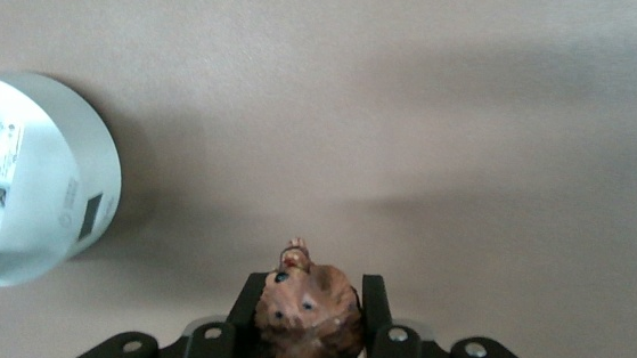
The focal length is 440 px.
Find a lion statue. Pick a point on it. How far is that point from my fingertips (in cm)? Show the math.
Where the fingertips would meet: pixel (315, 317), depth ≈ 16.4 cm
Lion statue: pixel (308, 320), depth ≈ 11.9 cm
Forward = object depth − fingertip depth = 11.9 − 16.4 = -4.5 cm
Right of the fingertips ≈ 0.1 cm
Down from the fingertips ≈ -1.6 cm
Total distance = √(forward² + right² + down²) = √((-4.5)² + 0.1² + (-1.6)²) = 4.8 cm
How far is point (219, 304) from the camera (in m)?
0.275
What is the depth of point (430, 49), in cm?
23.7
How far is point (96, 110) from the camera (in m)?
0.256
